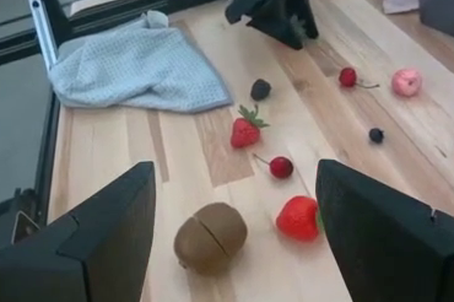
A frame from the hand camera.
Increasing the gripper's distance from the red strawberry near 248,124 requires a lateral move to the left.
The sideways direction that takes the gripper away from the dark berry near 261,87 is left.
